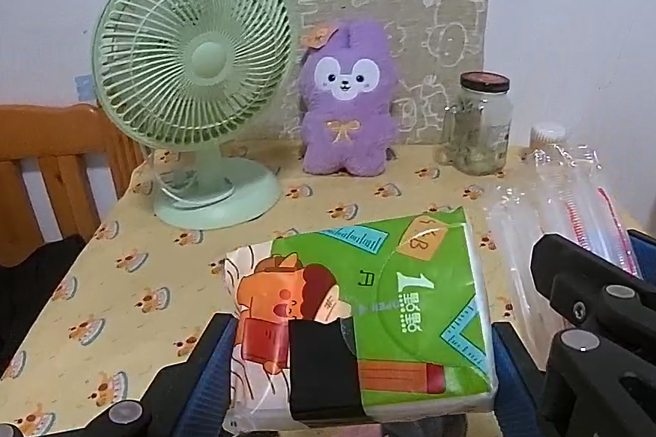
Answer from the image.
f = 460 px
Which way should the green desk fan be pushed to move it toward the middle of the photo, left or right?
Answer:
right
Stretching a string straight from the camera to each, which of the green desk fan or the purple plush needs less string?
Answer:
the green desk fan
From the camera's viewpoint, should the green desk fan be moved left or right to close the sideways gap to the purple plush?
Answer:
right
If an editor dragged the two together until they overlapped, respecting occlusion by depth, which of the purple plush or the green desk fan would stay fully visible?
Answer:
the green desk fan
